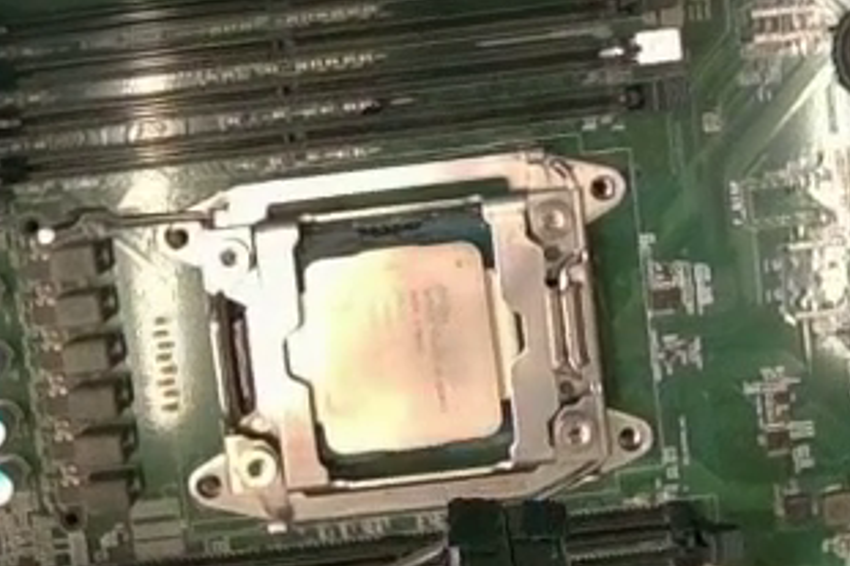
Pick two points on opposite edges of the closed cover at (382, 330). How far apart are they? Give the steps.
Real size: about 7.6 cm
Edges: (365, 168), (403, 513)
Apparent size = sqrt((403 - 365)^2 + (513 - 168)^2) = 347 px
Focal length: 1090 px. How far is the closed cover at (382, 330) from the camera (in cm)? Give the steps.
Depth = focal length * real size / apparent size = 1090 * 7.6 / 347 = 23.9 cm
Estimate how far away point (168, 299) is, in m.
0.24
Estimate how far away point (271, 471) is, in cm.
23.4
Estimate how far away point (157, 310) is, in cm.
23.9
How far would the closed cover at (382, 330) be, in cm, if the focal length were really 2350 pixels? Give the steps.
Depth = focal length * real size / apparent size = 2350 * 7.6 / 347 = 51.5 cm
